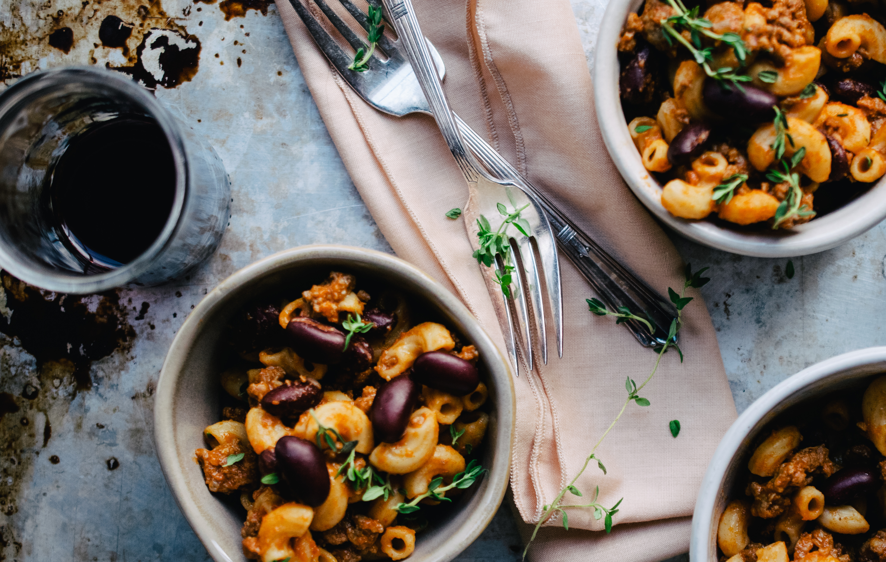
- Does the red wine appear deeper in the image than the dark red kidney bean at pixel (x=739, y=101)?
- Yes.
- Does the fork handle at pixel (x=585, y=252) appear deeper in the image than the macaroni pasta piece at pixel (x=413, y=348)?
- Yes.
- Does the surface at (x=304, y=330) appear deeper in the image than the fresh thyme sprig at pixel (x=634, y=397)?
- No.
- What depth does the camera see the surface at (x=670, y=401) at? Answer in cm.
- 33.8 cm.
